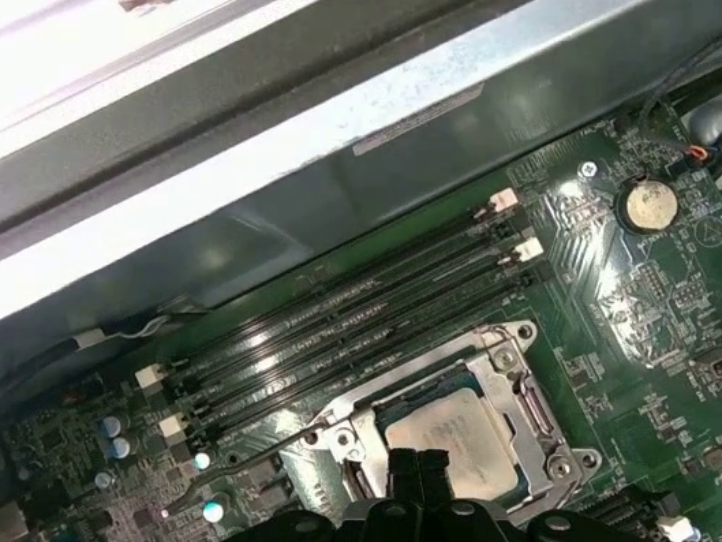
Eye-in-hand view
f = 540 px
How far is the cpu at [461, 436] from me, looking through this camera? 20.4 cm
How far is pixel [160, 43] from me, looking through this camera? 25.3 cm
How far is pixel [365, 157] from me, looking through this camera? 12.1 cm
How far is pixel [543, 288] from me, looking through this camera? 21.2 cm
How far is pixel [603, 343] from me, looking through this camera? 21.0 cm
